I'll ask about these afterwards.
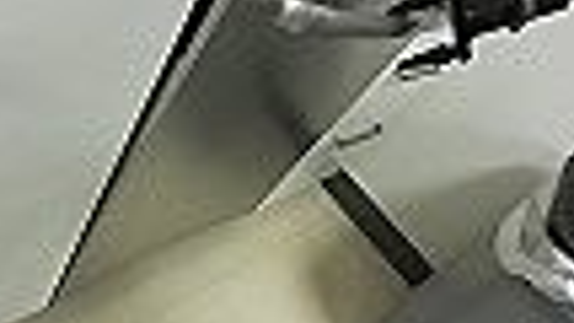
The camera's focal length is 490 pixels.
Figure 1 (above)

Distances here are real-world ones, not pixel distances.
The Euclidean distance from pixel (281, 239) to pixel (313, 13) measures 1.03 meters.
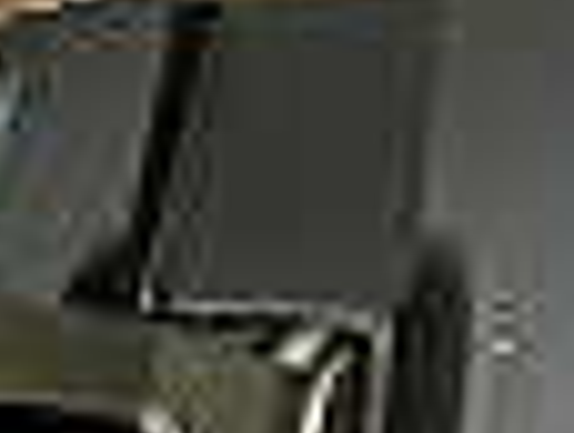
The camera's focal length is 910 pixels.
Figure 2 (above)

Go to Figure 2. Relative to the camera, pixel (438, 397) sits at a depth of 0.45 meters.
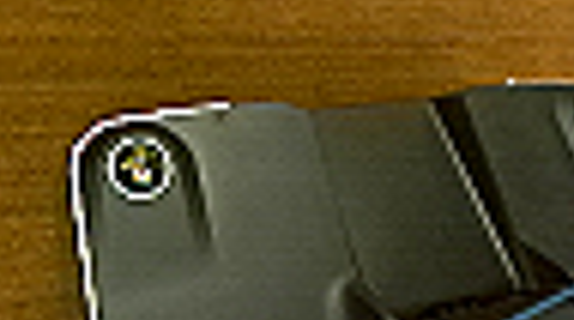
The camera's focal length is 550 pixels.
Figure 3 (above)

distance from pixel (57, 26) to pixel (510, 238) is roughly 0.66 meters
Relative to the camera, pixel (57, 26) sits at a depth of 0.80 meters.
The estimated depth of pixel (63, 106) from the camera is 0.77 meters.
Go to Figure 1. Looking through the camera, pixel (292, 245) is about 1.50 meters away.
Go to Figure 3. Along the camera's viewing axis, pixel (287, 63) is 0.86 meters out.
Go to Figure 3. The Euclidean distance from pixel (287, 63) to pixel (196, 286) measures 0.49 meters.
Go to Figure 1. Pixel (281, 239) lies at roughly 1.48 meters from the camera.
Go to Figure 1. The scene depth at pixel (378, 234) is 1.73 meters.
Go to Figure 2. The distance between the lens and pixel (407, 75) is 0.56 meters.
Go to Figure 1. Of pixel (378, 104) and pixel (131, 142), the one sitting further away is pixel (378, 104).
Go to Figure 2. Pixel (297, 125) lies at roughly 0.59 meters from the camera.
